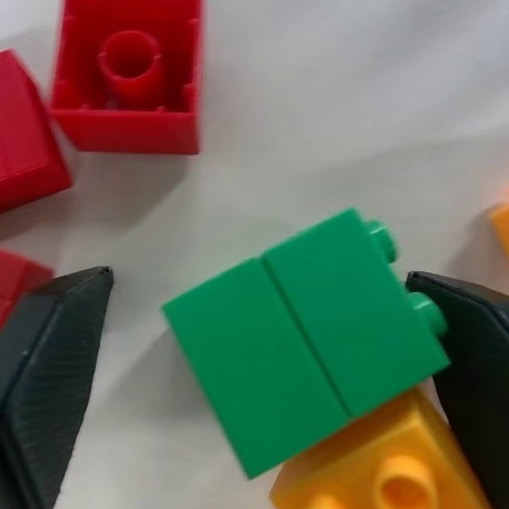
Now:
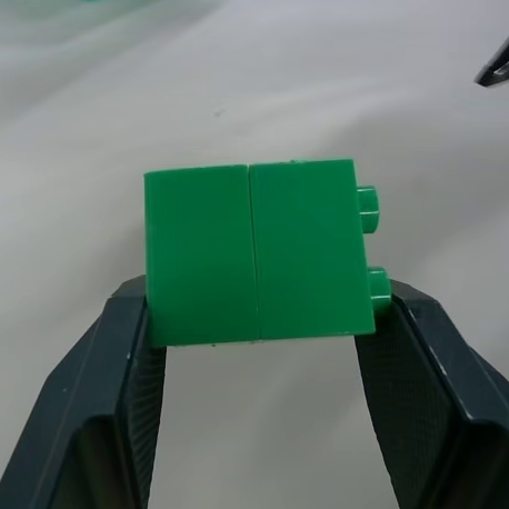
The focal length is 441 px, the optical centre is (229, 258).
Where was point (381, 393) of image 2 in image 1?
on the gripper
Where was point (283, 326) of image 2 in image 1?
moved
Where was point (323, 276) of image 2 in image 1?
moved
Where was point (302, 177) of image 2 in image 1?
moved
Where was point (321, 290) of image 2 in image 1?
moved
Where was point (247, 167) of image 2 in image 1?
moved
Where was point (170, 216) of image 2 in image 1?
moved
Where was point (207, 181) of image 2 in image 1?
moved
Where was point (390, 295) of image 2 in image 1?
on the gripper
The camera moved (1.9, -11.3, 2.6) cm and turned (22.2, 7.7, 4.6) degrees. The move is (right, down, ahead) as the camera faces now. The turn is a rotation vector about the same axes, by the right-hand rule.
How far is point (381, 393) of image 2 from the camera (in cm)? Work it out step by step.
Match in image 1: it moves with the camera, so can't triangulate
Estimated depth ≈ 8.1 cm
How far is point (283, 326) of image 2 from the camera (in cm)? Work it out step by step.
Match in image 1: it moved, so can't triangulate
Estimated depth ≈ 7.6 cm
